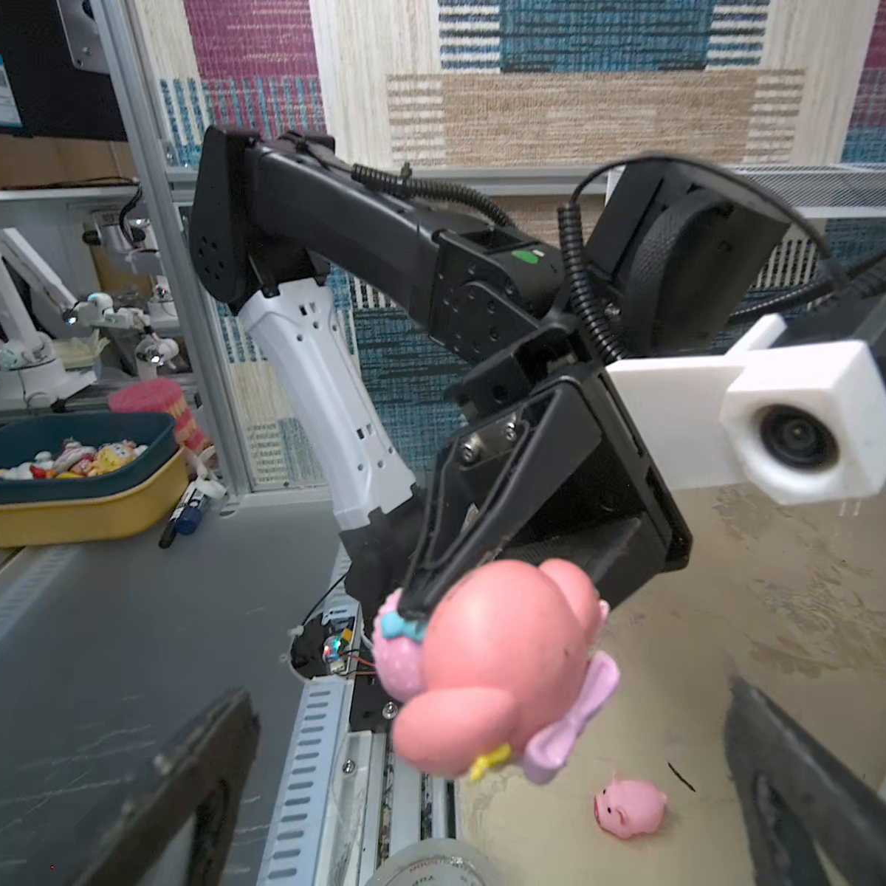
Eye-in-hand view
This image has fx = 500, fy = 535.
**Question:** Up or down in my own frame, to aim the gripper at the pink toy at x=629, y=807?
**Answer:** Down.

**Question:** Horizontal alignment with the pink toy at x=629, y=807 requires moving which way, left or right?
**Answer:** Right.

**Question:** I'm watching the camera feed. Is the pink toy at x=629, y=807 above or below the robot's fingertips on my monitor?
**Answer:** Below.

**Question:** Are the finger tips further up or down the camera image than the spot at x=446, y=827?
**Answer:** Up.

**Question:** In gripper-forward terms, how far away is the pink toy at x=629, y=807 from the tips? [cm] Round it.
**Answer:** Approx. 14 cm.

